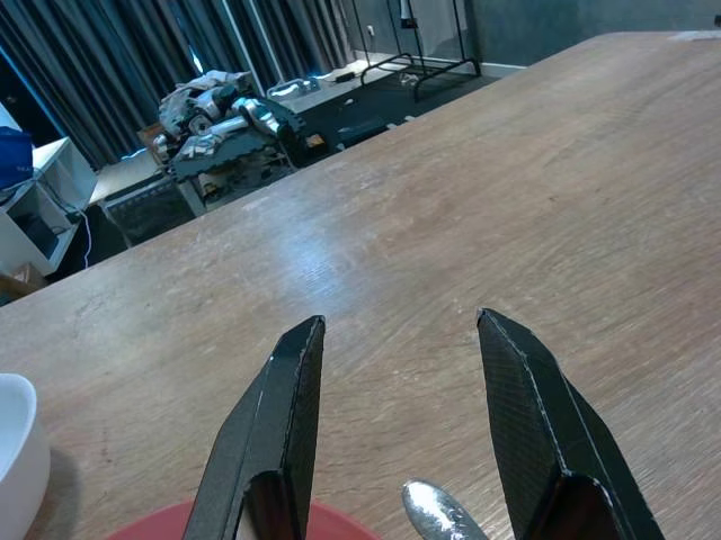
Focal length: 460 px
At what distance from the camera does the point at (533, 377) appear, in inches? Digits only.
3.1
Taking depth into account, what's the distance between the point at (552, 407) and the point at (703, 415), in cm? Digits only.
13.7
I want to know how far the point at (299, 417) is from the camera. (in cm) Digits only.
7.5
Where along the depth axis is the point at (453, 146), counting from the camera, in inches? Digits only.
17.8
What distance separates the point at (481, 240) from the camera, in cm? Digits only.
30.8
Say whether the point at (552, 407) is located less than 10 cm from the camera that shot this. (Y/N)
Y
